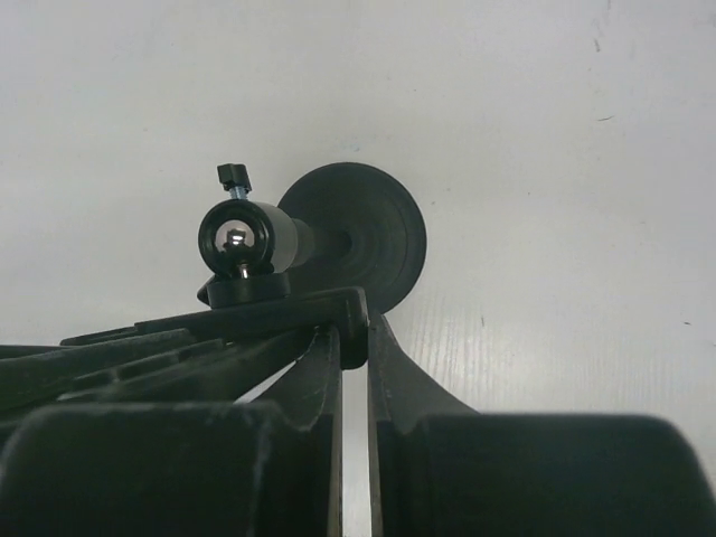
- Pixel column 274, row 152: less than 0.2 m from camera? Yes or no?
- No.
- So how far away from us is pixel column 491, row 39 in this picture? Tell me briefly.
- About 0.375 m.
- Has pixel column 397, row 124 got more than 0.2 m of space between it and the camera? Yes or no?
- Yes.
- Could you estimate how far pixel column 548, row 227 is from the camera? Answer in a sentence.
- It's roughly 0.345 m from the lens.
